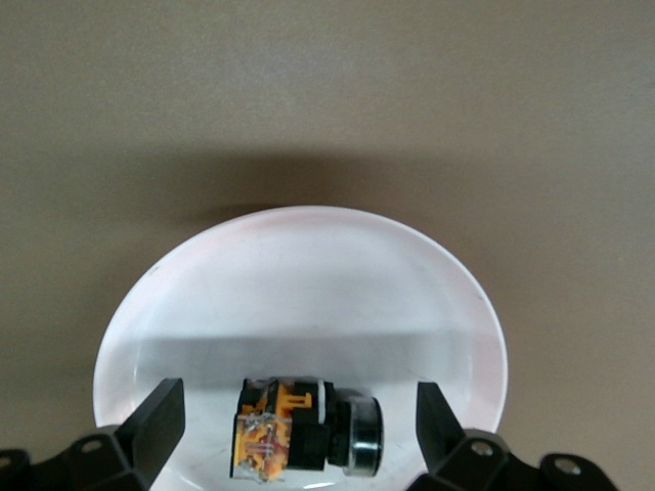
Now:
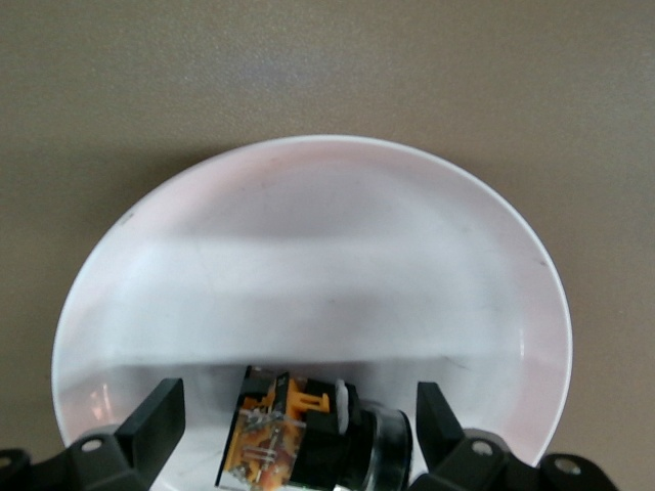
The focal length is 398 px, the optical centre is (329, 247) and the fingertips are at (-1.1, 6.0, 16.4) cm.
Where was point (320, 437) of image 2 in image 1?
[308, 430]
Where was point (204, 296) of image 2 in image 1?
[211, 323]
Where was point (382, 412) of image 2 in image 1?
[356, 400]
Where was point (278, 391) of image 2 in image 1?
[269, 396]
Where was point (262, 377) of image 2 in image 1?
[256, 387]
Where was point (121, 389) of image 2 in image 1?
[142, 386]
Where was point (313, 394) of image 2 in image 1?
[299, 394]
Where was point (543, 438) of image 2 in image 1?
[496, 413]
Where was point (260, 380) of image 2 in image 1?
[254, 389]
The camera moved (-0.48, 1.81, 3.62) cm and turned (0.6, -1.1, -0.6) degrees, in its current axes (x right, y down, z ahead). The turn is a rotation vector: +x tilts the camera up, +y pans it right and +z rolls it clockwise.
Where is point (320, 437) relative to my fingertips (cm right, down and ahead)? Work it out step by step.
Same point in image 1: (308, 430)
Lens distortion: small
With the camera's turn undone = (308, 430) rotated by (-0.6, 1.1, 0.6) degrees = (314, 435)
Shift in x = 314 - 320 = -6 px, too small to triangulate
Depth ~ 13.3 cm
Right of the camera = (x - centre x) * depth / focal length = (320 - 329) * 13.3 / 398 = -0.3 cm
Down from the camera = (y - centre y) * depth / focal length = (437 - 247) * 13.3 / 398 = 6.3 cm
Offset = (right, down, depth) - fingertips = (-0.3, 6.3, 13.3) - (-1.1, 6.0, 16.4) = (0.8, 0.3, -3.1) cm
Between the fingers? maybe
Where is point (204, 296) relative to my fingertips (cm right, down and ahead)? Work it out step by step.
Same point in image 1: (211, 323)
Lens distortion: small
With the camera's turn undone = (211, 323) rotated by (-0.6, 1.1, 0.6) degrees = (218, 326)
Shift in y = 326 - 296 = 30 px
Pixels from centre = 326 - 247 = 79 px
Depth = (focal length * move down - pixels from centre * move ahead) / shift = (398 * 1.81 - 79 * 3.62) / 30 = (720.38 - 285.98) / 30 = 434.4 / 30 = 14.5 cm
Right of the camera = (x - centre x) * depth / focal length = (204 - 329) * 14.5 / 398 = -4.6 cm
Down from the camera = (y - centre y) * depth / focal length = (296 - 247) * 14.5 / 398 = 1.8 cm
Offset = (right, down, depth) - fingertips = (-4.6, 1.8, 14.5) - (-1.1, 6.0, 16.4) = (-3.5, -4.2, -1.9) cm
Between the fingers? no
